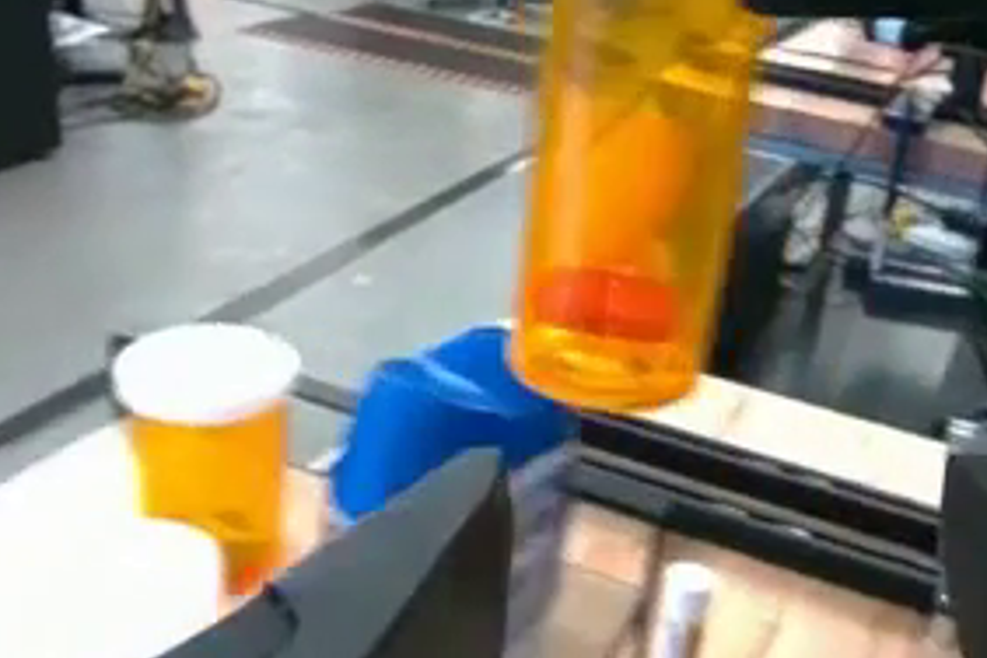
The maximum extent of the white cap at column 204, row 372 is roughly 48 mm.
